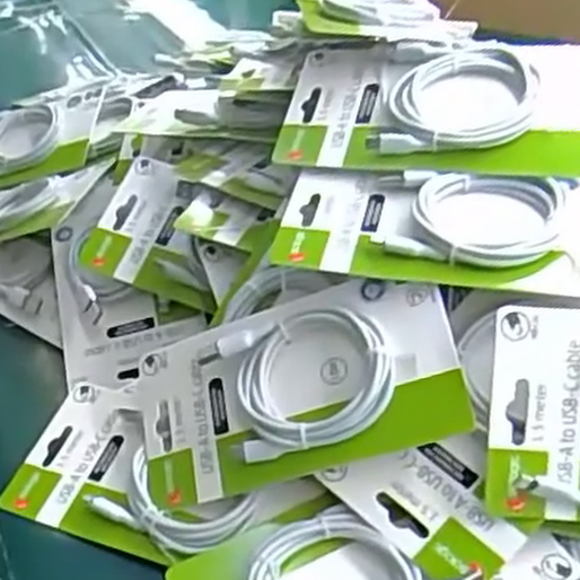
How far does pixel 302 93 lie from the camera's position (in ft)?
1.863

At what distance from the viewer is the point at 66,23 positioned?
1.214 metres

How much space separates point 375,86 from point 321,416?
0.716ft

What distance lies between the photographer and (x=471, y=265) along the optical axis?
47.0cm

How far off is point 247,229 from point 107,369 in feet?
0.437

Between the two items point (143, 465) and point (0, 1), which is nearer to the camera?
point (143, 465)

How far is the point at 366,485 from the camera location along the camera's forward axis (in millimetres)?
454

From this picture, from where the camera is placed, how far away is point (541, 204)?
19.43 inches

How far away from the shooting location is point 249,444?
1.509 ft

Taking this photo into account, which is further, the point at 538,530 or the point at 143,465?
the point at 143,465

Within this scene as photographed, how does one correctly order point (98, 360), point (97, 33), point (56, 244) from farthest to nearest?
point (97, 33) → point (56, 244) → point (98, 360)

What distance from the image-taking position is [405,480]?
45.1 cm

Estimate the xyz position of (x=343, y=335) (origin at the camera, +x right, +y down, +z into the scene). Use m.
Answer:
(0.028, 0.025, 0.472)

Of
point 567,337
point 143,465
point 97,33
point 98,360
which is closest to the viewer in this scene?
point 567,337

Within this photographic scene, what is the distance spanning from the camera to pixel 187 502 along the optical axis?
0.472 meters

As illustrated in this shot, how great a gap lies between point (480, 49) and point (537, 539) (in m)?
0.292

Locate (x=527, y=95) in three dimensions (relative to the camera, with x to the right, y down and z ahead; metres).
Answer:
(0.129, -0.106, 0.512)

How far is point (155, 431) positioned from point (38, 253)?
0.245 metres

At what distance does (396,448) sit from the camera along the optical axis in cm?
44.1

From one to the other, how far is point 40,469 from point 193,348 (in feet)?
0.392

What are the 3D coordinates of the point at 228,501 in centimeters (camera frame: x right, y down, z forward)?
(-3.3, 11.3, 46.5)

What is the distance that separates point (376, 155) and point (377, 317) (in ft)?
0.344

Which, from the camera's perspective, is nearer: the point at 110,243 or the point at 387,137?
the point at 387,137
